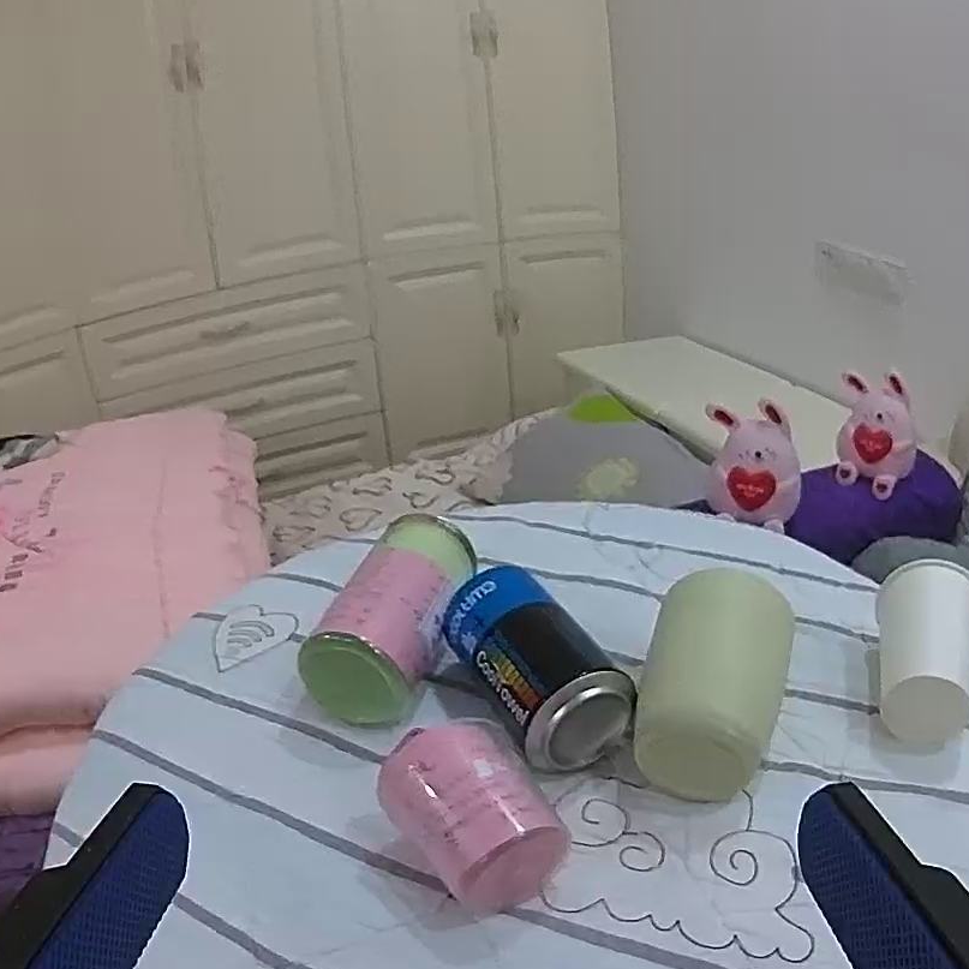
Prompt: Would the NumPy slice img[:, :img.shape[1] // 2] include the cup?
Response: no

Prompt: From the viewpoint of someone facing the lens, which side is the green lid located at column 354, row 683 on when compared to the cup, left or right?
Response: right

